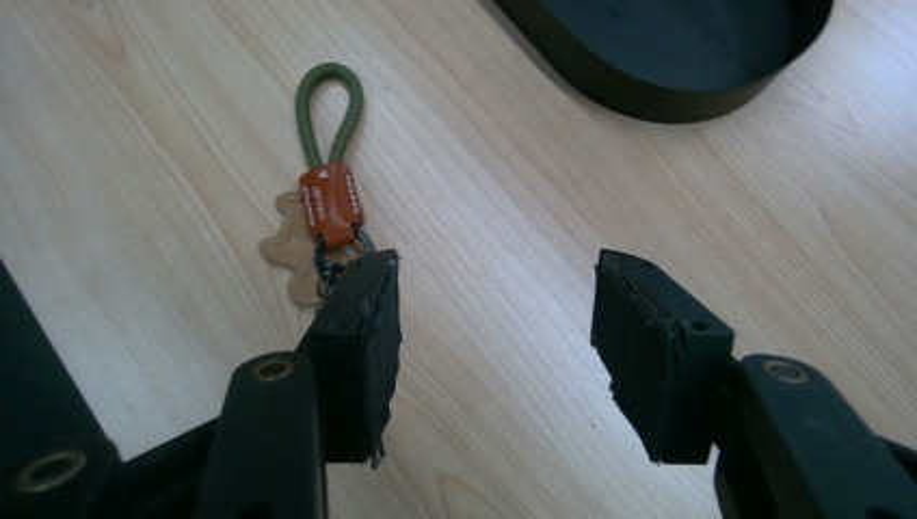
For my lab report, what is the width of the orange tag? (Unit: cm)
Answer: roughly 2.6 cm
How far away from the viewer does the keychain sit? (Unit: cm)
Answer: roughly 21.3 cm
